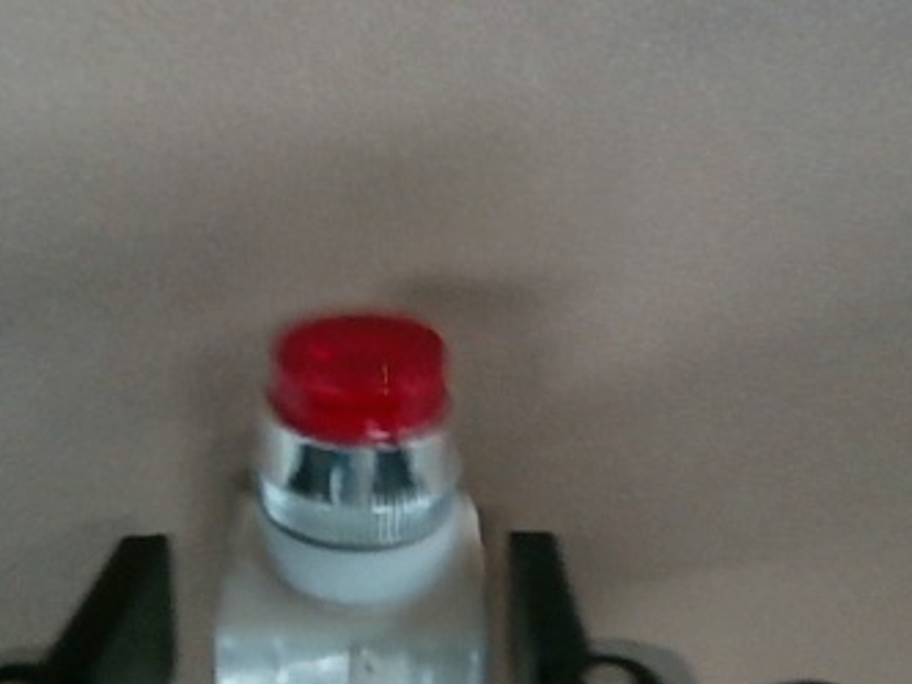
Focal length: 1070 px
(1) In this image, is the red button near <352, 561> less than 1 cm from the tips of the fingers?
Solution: No.
